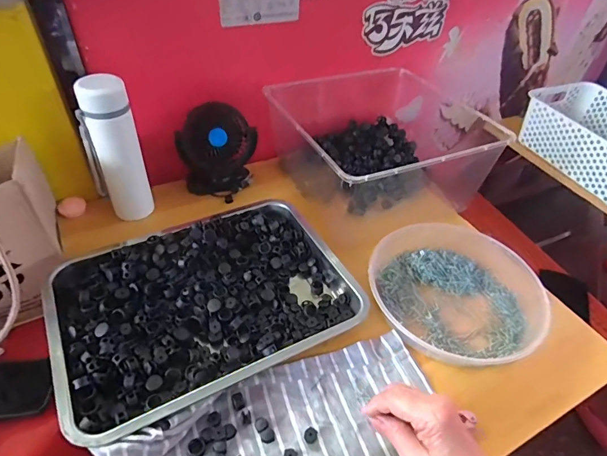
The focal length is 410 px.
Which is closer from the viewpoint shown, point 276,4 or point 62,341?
point 62,341

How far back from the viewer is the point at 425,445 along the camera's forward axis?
35.2cm

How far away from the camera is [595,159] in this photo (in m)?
0.798

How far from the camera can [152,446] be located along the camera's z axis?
1.277ft

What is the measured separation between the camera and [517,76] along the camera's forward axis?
38.02 inches

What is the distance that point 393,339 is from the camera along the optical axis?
496 millimetres

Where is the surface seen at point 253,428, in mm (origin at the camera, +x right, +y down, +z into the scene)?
(-51, 207, 419)

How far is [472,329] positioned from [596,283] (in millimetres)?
1145

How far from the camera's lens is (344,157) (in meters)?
0.753

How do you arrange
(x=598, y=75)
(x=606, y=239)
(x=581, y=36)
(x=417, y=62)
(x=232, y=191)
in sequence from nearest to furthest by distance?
(x=232, y=191) → (x=417, y=62) → (x=581, y=36) → (x=598, y=75) → (x=606, y=239)

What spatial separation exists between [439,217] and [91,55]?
1.925 feet

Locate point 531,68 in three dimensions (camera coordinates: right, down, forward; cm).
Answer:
(53.6, -37.5, 96.6)

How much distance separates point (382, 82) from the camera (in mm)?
789

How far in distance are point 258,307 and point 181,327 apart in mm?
95

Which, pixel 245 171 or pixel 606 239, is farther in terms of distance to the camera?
pixel 606 239

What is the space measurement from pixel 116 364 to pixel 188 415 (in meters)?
0.097

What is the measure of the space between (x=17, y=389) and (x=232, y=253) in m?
0.357

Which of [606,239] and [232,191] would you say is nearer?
[232,191]

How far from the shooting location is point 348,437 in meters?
0.421

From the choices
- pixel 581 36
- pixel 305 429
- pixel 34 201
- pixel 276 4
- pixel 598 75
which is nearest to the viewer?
pixel 305 429

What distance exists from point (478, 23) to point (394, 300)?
23.60 inches

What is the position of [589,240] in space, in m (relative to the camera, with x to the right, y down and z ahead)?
(0.922, 0.042, 1.309)

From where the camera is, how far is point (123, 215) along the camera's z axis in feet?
2.108
